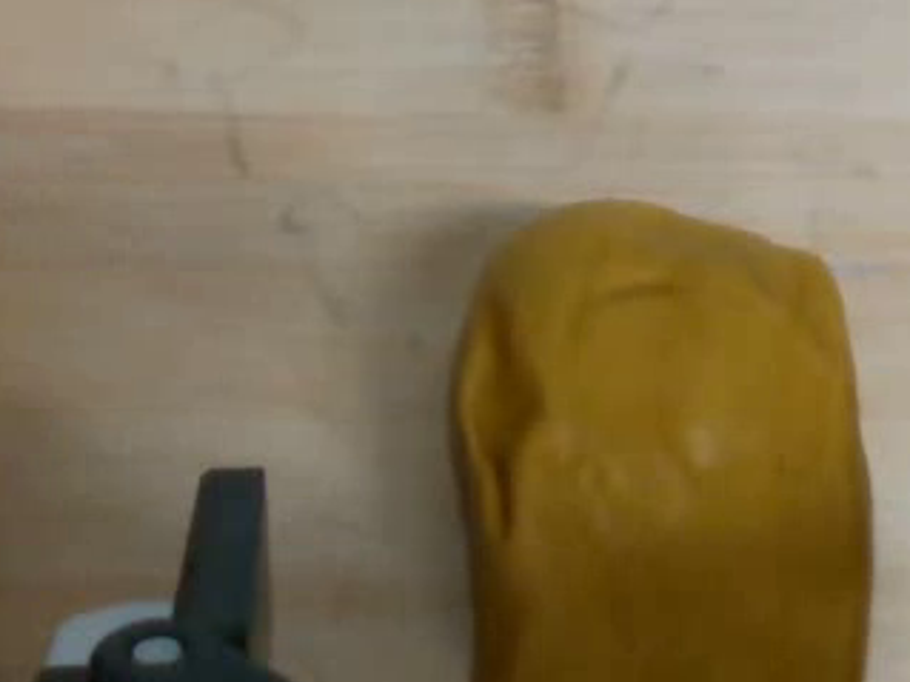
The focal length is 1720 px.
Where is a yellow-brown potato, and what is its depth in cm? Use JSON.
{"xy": [660, 460], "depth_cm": 21.4}
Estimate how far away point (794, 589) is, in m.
0.21
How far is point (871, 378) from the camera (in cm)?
26.5
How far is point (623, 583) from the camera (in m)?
0.21
